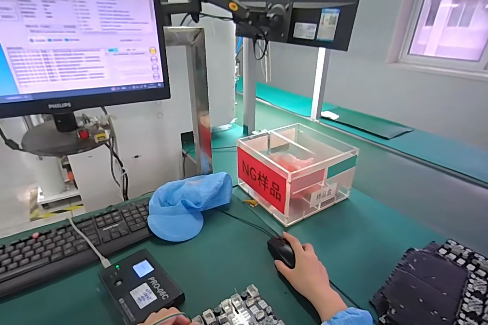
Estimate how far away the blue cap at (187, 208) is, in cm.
72.0
